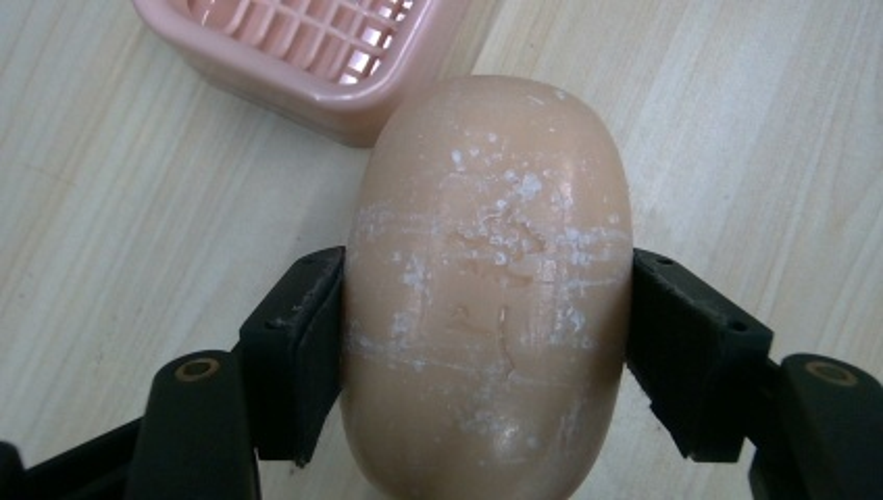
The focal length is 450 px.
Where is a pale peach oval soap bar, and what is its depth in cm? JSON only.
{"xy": [488, 292], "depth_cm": 7.4}
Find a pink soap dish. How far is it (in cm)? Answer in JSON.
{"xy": [323, 57], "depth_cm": 12.3}
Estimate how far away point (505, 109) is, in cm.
8.1
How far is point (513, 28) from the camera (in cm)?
15.8
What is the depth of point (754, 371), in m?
0.066
